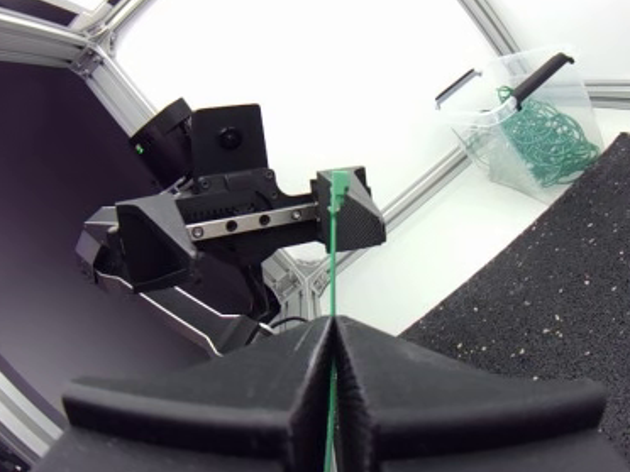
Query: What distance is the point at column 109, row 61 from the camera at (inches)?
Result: About 27.1 in
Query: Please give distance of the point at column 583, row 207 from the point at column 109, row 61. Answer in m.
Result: About 0.909 m
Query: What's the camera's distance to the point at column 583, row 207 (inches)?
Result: About 16.0 in
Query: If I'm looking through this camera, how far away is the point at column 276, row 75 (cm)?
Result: About 76.2 cm
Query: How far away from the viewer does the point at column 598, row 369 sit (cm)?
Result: About 24.8 cm
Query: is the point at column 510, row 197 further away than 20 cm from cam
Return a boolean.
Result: True
